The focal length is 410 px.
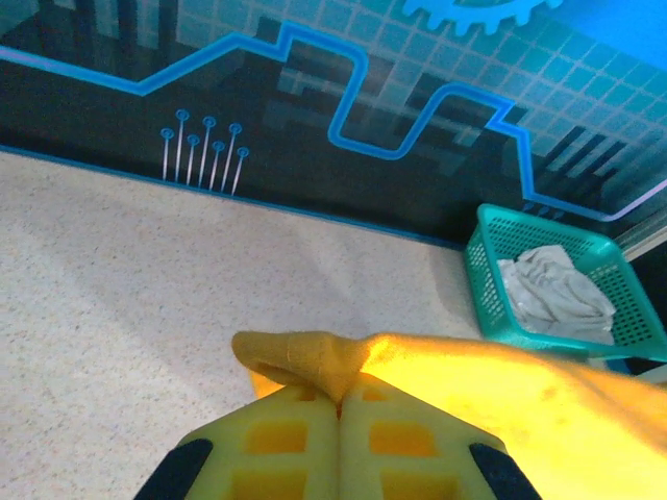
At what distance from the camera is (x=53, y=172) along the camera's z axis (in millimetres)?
580

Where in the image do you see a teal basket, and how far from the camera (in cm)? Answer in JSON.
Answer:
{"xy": [482, 276], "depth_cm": 70.3}

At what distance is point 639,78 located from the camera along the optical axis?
542 millimetres

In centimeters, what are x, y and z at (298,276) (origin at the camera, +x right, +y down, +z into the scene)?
(-5.4, 4.2, 63.2)

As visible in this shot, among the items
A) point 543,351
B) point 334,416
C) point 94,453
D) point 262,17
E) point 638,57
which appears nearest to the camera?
point 334,416

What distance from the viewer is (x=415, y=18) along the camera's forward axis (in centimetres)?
47.1

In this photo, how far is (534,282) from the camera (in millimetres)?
779

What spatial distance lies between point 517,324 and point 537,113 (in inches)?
12.21

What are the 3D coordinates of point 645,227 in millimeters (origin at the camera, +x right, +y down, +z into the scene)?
(608, -42, 781)

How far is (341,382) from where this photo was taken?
3.25 inches

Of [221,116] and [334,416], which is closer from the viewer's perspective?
[334,416]

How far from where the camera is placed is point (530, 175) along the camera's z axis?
68.4 cm

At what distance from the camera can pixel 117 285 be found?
1.718ft

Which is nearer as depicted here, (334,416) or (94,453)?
(334,416)

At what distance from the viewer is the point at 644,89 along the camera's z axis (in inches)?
21.85

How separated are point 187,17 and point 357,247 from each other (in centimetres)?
41.9

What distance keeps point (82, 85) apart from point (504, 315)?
26.55 inches

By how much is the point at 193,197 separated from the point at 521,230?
1.971 ft

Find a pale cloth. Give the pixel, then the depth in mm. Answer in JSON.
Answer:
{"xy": [547, 292], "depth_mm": 762}
